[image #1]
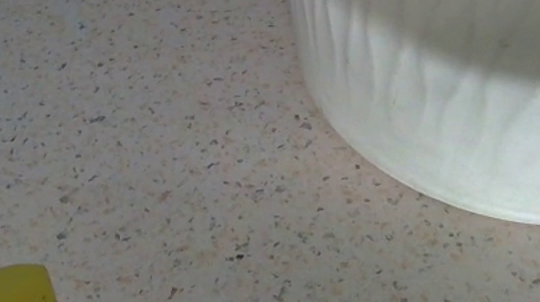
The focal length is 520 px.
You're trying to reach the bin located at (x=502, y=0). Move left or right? right
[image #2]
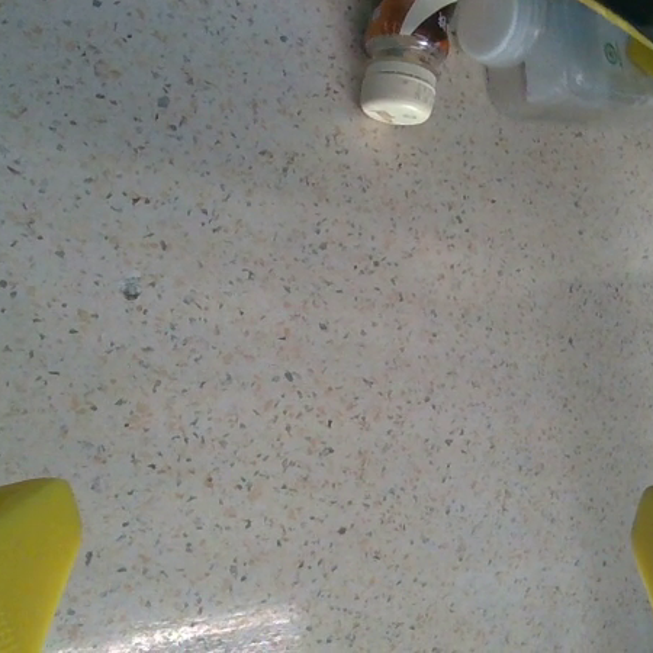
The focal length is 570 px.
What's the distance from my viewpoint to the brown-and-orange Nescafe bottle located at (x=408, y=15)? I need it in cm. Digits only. 23.3
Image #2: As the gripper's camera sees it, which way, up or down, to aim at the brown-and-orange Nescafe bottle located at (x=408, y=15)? up
